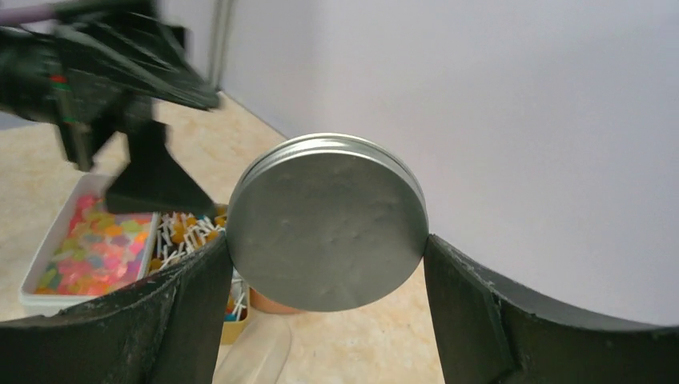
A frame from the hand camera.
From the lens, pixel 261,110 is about 0.839 meters away.
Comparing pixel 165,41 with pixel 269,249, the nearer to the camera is pixel 269,249.
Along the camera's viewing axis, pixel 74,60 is 0.185 meters out.
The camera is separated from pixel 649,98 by 0.456 meters.
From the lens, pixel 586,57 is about 0.475 meters away.
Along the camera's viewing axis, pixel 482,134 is 0.588 meters out.
